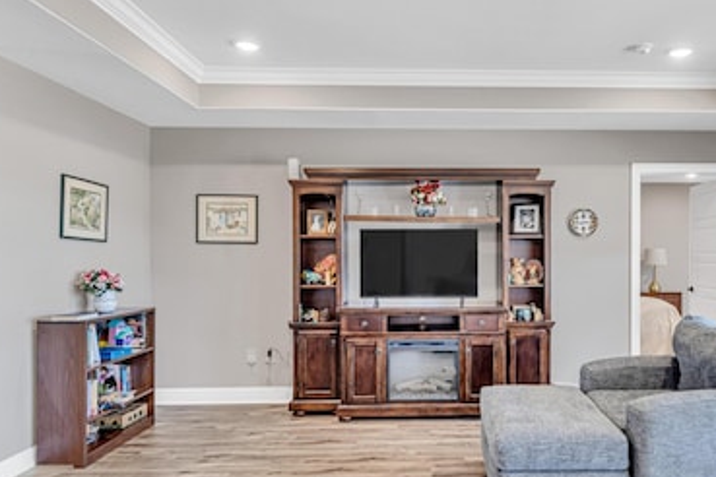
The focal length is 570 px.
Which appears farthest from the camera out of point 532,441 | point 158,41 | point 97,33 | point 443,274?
point 443,274

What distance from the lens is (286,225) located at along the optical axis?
17.3 feet

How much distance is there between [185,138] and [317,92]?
1.44 m

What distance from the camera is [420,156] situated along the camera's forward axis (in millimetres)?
5118

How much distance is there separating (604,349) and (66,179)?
448cm

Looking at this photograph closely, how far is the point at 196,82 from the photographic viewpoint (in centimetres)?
468

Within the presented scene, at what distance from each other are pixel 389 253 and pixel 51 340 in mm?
2499

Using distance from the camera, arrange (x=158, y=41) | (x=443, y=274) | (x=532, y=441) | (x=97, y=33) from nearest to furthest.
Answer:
(x=532, y=441) < (x=97, y=33) < (x=158, y=41) < (x=443, y=274)

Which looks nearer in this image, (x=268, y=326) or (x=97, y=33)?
(x=97, y=33)

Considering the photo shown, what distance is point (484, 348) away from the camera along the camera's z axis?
4.55 m

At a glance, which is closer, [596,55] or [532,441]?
[532,441]

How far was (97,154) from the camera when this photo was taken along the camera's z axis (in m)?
4.58

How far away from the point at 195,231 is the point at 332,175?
1.39 m

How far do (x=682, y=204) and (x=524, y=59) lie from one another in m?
5.48

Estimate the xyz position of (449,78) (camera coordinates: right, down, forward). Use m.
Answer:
(0.74, -1.25, 4.46)

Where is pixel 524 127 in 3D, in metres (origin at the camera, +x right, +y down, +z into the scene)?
(1.49, -0.98, 4.89)

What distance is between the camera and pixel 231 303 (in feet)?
17.3

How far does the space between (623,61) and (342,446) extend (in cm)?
346

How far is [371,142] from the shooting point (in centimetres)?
515

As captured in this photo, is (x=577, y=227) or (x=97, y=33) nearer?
(x=97, y=33)

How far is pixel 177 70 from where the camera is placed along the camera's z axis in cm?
436

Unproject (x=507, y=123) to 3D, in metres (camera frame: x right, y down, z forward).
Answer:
(1.30, -0.99, 4.79)

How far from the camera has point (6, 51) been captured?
353cm
